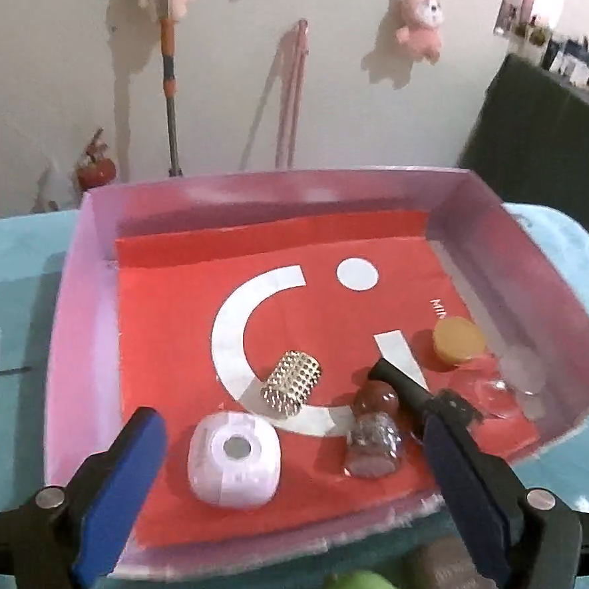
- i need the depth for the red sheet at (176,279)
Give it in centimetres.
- That's 28.9 cm.
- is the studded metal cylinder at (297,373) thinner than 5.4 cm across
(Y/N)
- Y.
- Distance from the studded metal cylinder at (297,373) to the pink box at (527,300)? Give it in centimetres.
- It's about 19.2 cm.
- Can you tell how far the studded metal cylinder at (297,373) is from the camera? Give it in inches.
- Looks like 9.0 in.
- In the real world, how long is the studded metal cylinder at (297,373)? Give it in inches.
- About 1.5 in.
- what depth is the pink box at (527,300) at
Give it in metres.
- 0.282 m.
